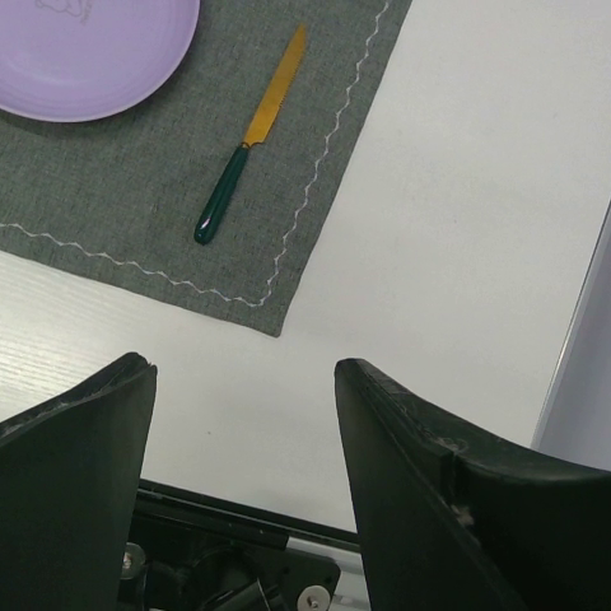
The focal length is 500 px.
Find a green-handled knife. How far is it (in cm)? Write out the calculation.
Position in the image: (264, 117)
Endpoints: (198, 242), (305, 37)
Span in pixels = √((305 - 198)² + (242 - 37)²) = 231 px
True span ≈ 19.0 cm
Depth = focal length · true span / span in pixels = 500 · 19.0 / 231 = 41.1 cm
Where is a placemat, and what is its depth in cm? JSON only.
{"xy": [99, 200], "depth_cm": 37.9}
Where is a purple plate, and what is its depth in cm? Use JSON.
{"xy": [49, 60], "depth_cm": 36.2}
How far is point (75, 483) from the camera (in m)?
0.085
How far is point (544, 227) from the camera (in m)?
0.459
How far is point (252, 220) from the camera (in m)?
0.403
